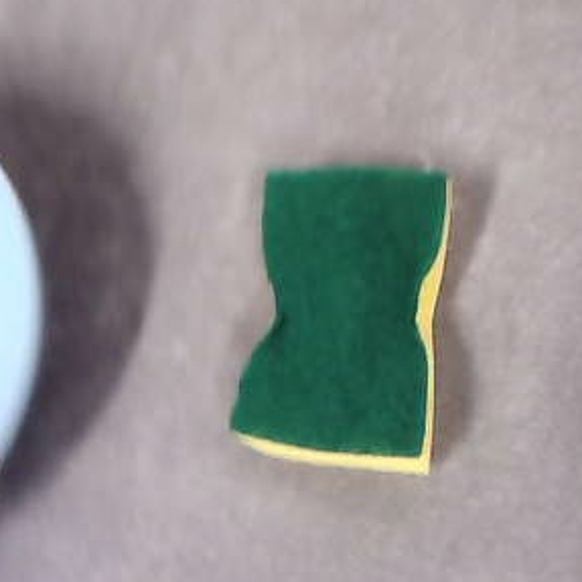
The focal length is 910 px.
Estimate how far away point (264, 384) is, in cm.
30.5
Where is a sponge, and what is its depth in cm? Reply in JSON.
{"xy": [335, 386], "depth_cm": 29.4}
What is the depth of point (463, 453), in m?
0.310
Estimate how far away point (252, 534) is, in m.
0.323
